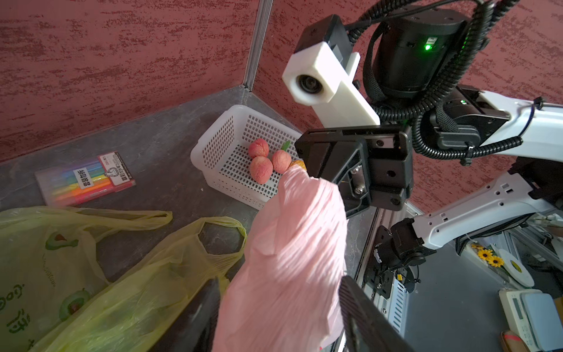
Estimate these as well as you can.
[request] Operator check: the bag at <124, 319> left or right of TCP?
a) left
b) right
[reply] a
[request] Is the peach at <261, 167> located on the left relative to the gripper in this image?
a) No
b) Yes
[reply] b
[request] What distance separates the peach at <261, 167> from the camera?
a) 0.527m
b) 1.866m
c) 0.991m
[reply] a
